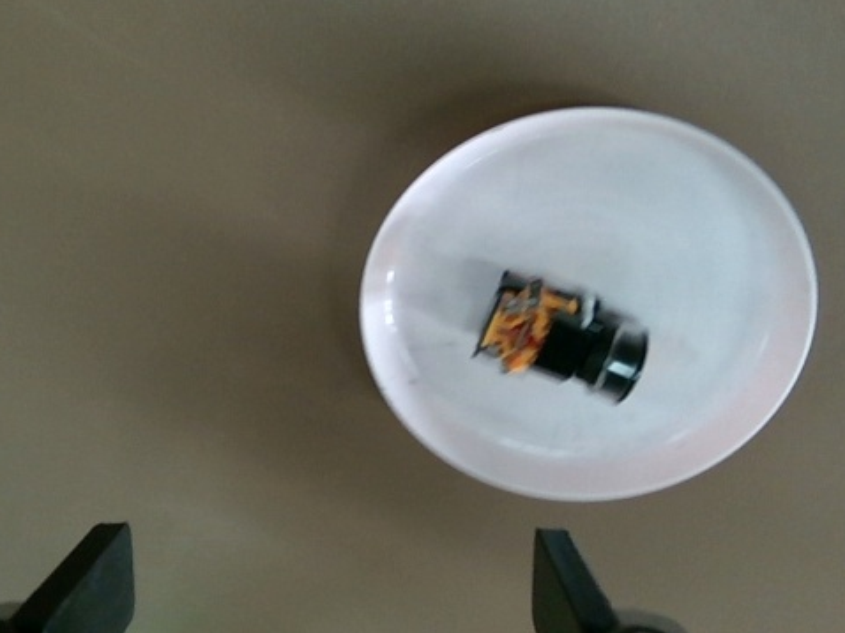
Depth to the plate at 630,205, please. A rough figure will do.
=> 28 centimetres
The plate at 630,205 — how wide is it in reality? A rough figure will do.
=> 18 centimetres
